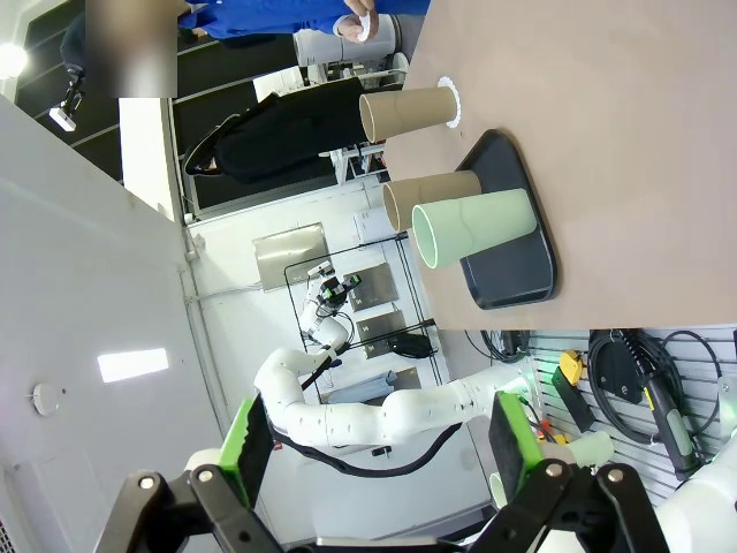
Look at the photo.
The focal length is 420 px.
Comparing how far point 484,93 and point 410,309 are from the camera, the farther is point 410,309.
Depth-wise, point 118,425 exceeds point 688,248 by 1.8 metres.
In this image, the depth of point 154,368 is roughly 2.8 metres.
Along the camera's viewing axis, point 298,340 is 4.2 metres out.
